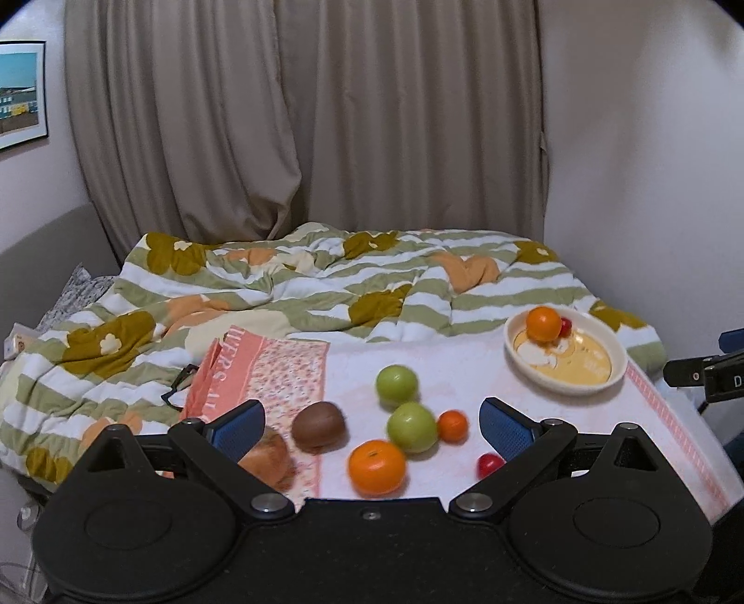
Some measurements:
- Depth reading at the big orange located at (375, 466)? Answer in a sentence.
- It's about 30.9 cm away.
- Tell me the distance between the big orange located at (375, 466) and the green-and-white blanket located at (104, 368). Tell me briefly.
- Roughly 87.9 cm.
- need width of the kiwi located at (319, 426)
Answer in a sentence.
- It's about 6.1 cm across.
- I'd like the distance from the camera to the green-and-white blanket. Answer in a sentence.
- The depth is 76.0 cm.
